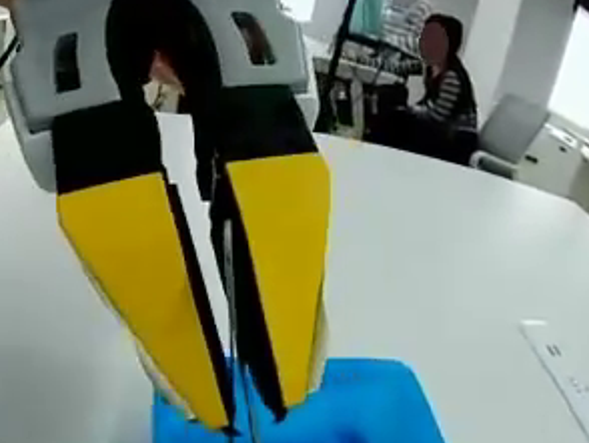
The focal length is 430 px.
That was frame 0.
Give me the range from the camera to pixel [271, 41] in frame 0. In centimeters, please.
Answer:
10.3 centimetres.
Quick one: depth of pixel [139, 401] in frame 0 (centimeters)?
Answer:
19.3 centimetres.
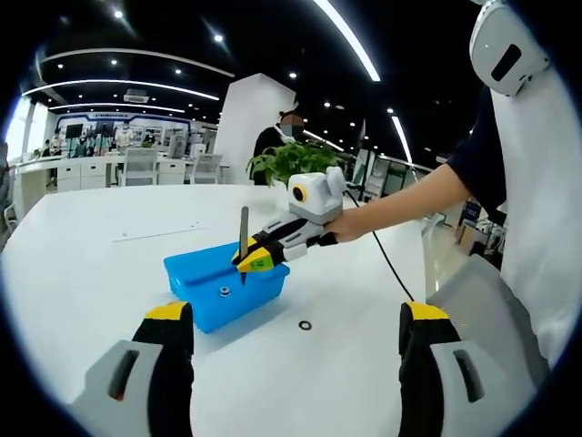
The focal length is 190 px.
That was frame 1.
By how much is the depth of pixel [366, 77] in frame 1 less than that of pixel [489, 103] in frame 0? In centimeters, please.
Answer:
104.7 centimetres.
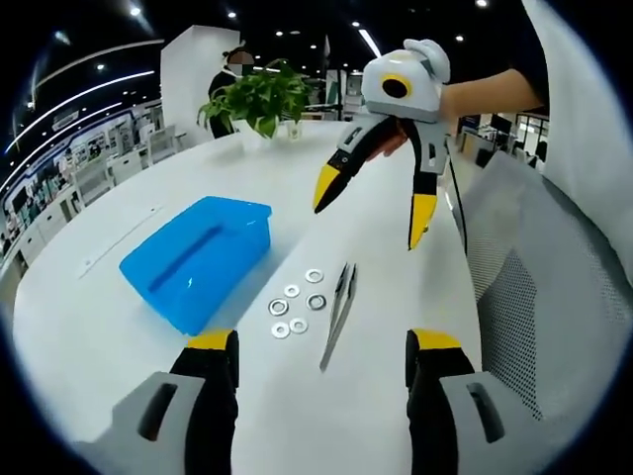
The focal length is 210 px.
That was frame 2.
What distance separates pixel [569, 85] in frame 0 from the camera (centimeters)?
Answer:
408.1 centimetres.
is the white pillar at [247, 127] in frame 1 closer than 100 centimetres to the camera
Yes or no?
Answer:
No.
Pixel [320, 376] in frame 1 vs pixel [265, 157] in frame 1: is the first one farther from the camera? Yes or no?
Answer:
No.
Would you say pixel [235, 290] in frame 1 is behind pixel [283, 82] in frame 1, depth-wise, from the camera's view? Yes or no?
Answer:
No.
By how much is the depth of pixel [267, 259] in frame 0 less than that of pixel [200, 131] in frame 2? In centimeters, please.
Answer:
221.6 centimetres.
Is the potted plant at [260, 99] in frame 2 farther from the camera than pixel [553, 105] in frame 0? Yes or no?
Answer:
No.
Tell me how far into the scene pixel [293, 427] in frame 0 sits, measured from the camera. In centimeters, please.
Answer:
19.5 centimetres.
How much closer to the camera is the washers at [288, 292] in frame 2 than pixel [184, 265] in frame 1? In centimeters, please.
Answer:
5.6 centimetres.
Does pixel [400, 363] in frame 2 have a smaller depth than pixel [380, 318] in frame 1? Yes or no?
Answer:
Yes.
